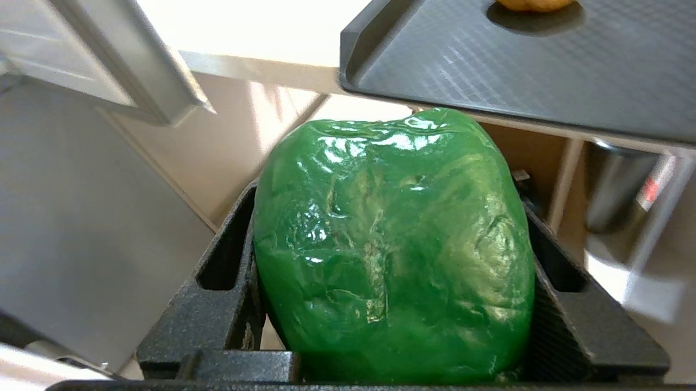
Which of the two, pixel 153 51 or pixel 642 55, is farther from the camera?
pixel 153 51

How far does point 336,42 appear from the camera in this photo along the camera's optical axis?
1.248 ft

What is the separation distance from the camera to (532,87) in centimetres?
27.2

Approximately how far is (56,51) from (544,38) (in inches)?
21.06

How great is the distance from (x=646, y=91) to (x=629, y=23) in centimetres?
8.9

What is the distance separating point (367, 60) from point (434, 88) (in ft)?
0.298

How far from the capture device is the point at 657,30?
0.903 ft

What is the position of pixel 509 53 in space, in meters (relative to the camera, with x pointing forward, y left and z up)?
(0.306, -0.141, 0.125)

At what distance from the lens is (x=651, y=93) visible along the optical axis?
240mm

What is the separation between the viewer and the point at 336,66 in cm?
35.2

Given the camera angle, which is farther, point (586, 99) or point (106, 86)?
point (106, 86)

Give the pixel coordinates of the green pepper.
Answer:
(395,244)

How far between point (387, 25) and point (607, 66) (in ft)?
0.697

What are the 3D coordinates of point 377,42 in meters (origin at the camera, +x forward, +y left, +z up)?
(0.372, -0.031, 0.163)

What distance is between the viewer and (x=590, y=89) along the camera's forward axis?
25.7cm

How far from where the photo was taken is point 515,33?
0.321 metres

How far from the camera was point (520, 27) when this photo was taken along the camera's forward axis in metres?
0.327
